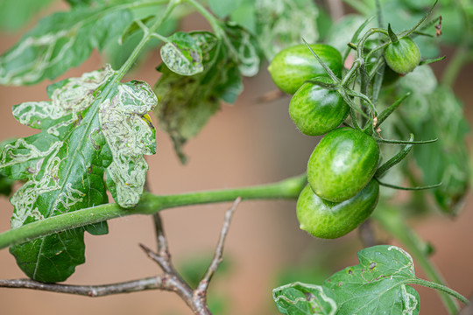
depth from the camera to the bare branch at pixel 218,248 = 34.7 centimeters.
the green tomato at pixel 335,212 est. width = 2.6 centimeters.
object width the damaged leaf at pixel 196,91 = 4.1 centimeters.
